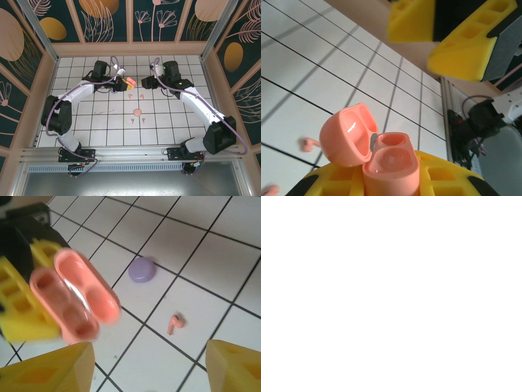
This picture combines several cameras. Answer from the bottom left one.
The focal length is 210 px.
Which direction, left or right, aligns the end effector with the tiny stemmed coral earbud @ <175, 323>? right
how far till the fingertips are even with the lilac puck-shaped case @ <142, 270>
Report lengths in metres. 0.270 m
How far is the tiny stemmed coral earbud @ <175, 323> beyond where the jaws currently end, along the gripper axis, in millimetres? 182 mm
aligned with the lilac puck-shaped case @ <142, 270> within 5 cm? no
